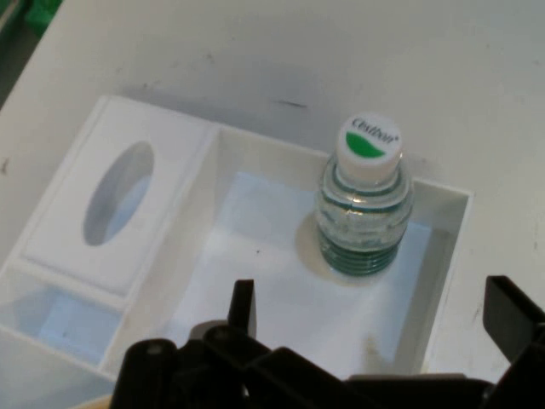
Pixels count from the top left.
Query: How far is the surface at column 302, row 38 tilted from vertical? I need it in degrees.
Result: 90°
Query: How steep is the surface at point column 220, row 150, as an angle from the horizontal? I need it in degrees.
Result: 90°
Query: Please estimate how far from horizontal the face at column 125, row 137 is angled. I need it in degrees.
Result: 3°
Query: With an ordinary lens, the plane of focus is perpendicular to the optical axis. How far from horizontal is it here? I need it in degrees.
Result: 25°
